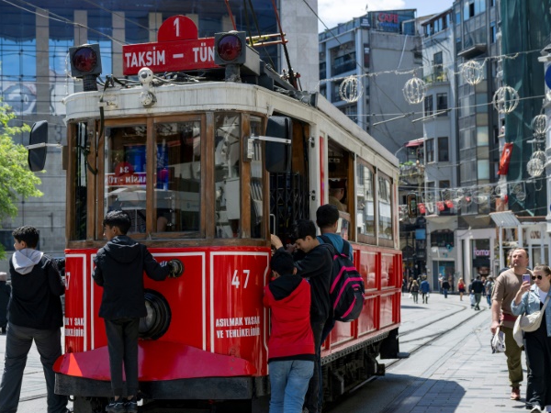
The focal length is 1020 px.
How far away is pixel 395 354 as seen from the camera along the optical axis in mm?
14627

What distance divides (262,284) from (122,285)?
1.26 metres

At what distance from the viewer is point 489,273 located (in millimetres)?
76043

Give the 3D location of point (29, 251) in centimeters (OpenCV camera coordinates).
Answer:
(-216, 40, 890)

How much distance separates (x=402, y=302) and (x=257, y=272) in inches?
1976

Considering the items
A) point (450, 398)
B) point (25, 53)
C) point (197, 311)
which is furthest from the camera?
point (25, 53)

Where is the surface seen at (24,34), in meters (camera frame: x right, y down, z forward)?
(-13.12, -9.00, 52.92)

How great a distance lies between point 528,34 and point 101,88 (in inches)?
2171

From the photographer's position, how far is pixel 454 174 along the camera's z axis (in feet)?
255

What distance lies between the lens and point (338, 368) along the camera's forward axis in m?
10.7

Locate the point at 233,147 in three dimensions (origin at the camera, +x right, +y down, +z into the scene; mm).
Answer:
(-335, -474, 8157)

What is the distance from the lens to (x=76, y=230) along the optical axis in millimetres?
8481

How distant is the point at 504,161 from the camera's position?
217 ft

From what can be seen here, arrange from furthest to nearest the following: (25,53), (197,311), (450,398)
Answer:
1. (25,53)
2. (450,398)
3. (197,311)

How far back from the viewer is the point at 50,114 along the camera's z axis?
173 ft

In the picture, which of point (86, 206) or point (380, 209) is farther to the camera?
point (380, 209)

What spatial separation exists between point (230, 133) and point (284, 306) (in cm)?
153

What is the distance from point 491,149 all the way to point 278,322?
219 feet

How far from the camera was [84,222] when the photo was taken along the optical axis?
842cm

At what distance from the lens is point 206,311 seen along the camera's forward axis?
309 inches

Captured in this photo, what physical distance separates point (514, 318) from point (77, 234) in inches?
222

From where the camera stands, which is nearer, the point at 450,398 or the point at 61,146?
the point at 61,146

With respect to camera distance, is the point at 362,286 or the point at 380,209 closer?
the point at 362,286
